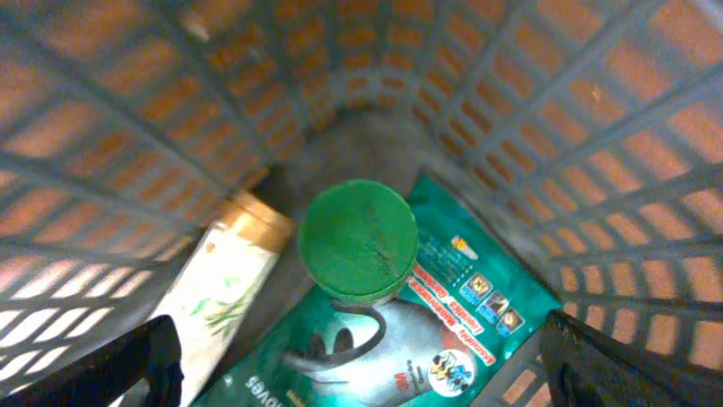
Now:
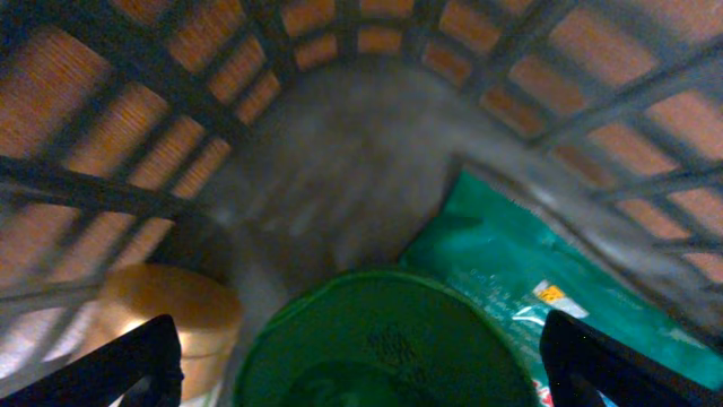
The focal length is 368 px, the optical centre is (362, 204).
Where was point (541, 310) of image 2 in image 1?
[454, 253]
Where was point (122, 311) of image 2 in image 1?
[248, 199]
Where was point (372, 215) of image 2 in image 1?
hidden
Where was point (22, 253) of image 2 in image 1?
[228, 158]
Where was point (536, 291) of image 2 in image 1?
[452, 241]
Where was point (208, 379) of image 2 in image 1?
[276, 246]
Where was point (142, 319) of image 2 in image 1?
[257, 204]
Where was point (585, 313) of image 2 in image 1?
[477, 257]
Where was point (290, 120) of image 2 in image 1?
[336, 134]
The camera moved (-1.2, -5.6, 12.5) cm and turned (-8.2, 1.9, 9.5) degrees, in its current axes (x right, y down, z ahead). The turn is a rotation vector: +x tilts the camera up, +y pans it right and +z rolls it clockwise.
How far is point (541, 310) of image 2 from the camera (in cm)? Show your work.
Match in image 1: (454, 253)
Lens distortion: small
Corrected for the turn = (454, 253) rotated by (8.2, -1.9, -9.5) degrees = (443, 186)
Shift in y = 186 − 310 = -124 px
Pixels from centre = 186 − 204 = -18 px
Depth = (focal length × move down − pixels from centre × move ahead) ÷ shift = (368 × (-5.6) − (-18) × 12.5) ÷ (-124) = (-2060.8 − (-225)) ÷ (-124) = -1835.8 ÷ (-124) = 14.8 cm
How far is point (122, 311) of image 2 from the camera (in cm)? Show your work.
Match in image 1: (248, 199)
Lens distortion: small
Corrected for the turn = (248, 199) rotated by (8.2, -1.9, -9.5) degrees = (230, 166)
Shift in y = 166 − 311 = -145 px
Pixels from centre = 166 − 204 = -38 px
Depth = (focal length × move down − pixels from centre × move ahead) ÷ shift = (368 × (-5.6) − (-38) × 12.5) ÷ (-145) = (-2060.8 − (-475)) ÷ (-145) = -1585.8 ÷ (-145) = 10.9 cm
